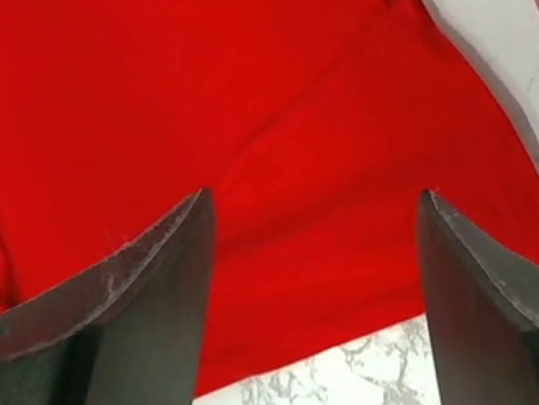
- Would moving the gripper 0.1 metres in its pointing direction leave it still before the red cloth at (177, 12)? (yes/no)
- yes
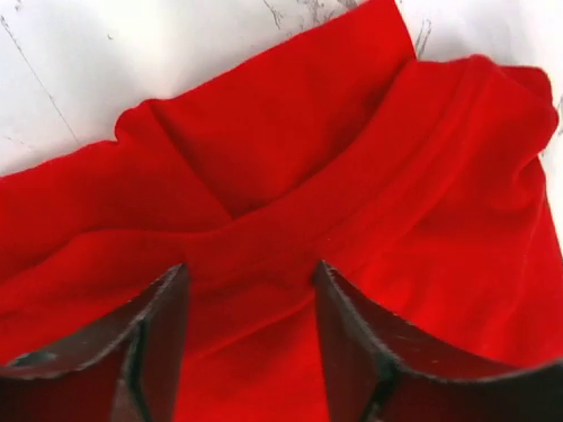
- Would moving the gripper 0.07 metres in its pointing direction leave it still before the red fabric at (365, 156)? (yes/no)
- no
